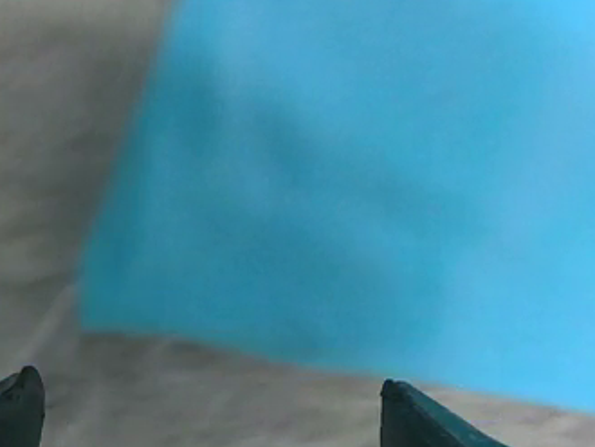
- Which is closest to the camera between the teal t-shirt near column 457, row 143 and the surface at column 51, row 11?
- the surface at column 51, row 11
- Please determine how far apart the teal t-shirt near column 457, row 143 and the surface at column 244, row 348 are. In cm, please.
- 8.1 centimeters
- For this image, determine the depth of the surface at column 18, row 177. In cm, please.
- 16.3 centimeters
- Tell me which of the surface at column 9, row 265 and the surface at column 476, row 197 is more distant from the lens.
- the surface at column 476, row 197
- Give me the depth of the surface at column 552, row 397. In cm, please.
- 25.4 centimeters
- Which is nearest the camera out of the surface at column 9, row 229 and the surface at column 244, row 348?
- the surface at column 9, row 229
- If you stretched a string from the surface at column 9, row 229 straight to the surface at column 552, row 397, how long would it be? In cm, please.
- 19.3 centimeters
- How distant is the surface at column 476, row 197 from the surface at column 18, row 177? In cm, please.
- 12.3 centimeters
